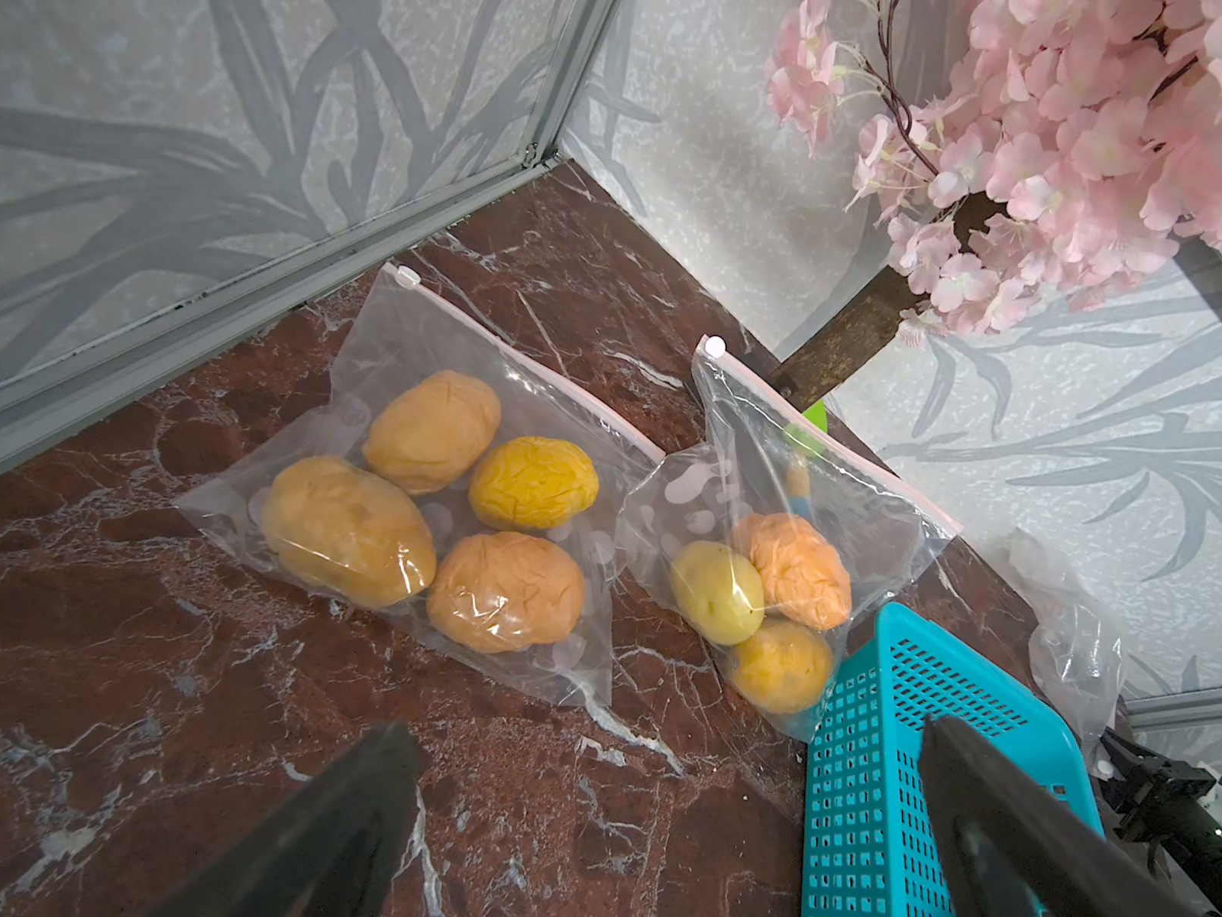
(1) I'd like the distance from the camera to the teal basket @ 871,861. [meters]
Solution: 0.308 m
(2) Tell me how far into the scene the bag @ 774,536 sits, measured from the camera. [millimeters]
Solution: 370 mm
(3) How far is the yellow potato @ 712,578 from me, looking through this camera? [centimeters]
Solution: 35.1 cm
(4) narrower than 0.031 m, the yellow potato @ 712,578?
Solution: no
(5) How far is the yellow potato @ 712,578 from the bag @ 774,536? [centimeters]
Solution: 5.5 cm
